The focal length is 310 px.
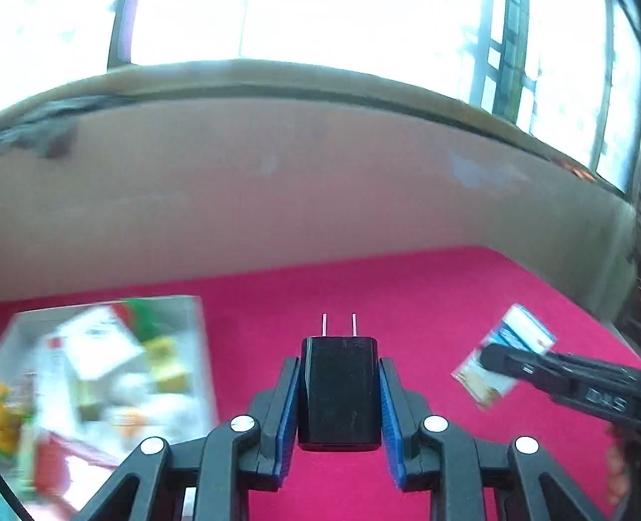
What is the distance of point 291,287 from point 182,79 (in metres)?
0.352

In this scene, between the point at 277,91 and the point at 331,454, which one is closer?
the point at 331,454

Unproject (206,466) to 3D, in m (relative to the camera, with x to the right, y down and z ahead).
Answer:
(-0.027, 0.046, 0.055)

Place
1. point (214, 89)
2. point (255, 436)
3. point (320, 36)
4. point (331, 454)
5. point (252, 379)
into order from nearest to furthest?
point (255, 436) < point (331, 454) < point (252, 379) < point (214, 89) < point (320, 36)

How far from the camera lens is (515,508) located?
4.1cm

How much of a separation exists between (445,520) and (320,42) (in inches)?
30.15

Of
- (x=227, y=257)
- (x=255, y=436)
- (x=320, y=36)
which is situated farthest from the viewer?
(x=320, y=36)

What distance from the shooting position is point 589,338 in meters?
0.366

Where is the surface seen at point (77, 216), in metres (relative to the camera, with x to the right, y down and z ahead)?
(-0.353, -0.071, 0.341)

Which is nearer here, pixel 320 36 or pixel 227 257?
pixel 227 257

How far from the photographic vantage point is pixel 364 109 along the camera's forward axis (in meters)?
0.486

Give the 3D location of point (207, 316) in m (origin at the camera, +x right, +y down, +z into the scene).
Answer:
(-0.143, 0.068, 0.365)

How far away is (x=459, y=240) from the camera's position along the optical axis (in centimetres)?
74.4

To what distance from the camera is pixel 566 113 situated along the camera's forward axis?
3.402ft

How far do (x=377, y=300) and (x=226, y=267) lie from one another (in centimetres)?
25.1

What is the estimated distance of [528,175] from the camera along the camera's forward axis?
30.09 inches

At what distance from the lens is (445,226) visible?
69.7 cm

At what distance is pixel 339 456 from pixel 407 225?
51.6cm

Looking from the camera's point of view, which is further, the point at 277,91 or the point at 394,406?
the point at 277,91

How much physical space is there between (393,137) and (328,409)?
0.536m

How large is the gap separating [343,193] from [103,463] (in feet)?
1.705

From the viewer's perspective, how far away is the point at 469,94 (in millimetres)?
804

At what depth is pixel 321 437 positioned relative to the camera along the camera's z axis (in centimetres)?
8.8
